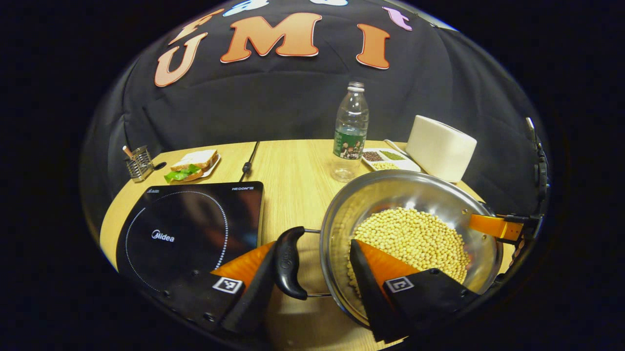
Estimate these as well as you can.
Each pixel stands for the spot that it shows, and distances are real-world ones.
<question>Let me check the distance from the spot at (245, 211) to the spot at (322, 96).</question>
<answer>~21.5in</answer>
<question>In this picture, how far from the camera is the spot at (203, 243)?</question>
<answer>Roughly 5.2in.</answer>
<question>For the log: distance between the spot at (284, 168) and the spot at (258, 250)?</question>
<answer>Around 10.9in.</answer>
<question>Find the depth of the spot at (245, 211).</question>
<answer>The spot at (245, 211) sits about 7.4in away.</answer>
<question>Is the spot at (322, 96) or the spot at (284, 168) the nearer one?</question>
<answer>That's the spot at (284, 168).</answer>
